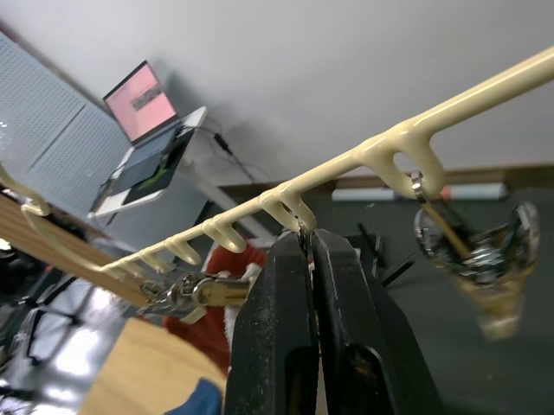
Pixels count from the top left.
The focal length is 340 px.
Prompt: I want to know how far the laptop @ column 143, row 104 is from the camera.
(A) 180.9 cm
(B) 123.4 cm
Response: B

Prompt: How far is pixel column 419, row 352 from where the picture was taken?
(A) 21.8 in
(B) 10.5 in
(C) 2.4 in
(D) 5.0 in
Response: C

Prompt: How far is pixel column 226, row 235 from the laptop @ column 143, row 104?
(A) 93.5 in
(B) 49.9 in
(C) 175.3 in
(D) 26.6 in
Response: B

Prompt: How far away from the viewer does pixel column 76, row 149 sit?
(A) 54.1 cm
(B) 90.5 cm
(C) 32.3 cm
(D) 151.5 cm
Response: D

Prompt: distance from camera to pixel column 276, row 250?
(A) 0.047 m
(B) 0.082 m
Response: B

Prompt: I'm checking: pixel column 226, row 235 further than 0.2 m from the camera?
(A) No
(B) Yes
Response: A

